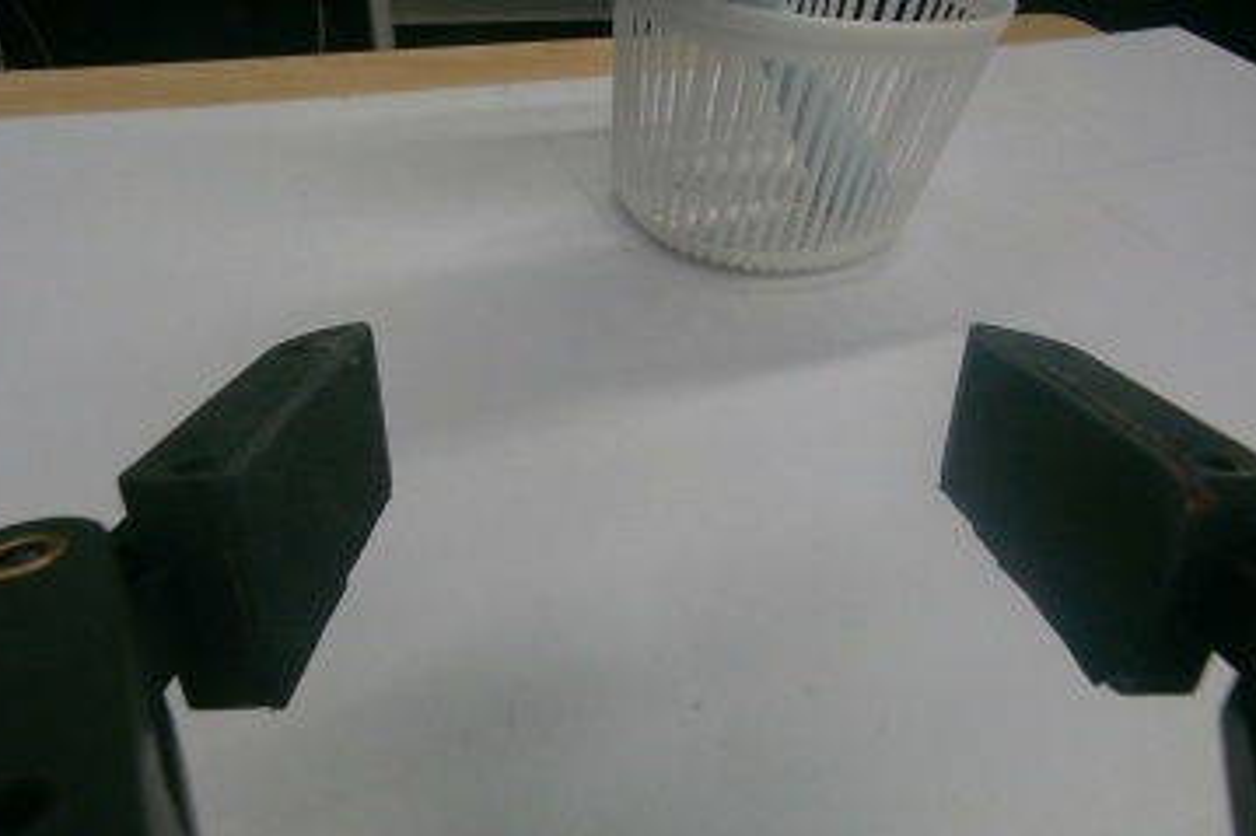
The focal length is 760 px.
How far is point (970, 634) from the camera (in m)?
0.194
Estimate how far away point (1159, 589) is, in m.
0.073
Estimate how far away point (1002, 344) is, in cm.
9.5
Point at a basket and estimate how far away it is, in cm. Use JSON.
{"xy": [806, 124], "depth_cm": 24.5}
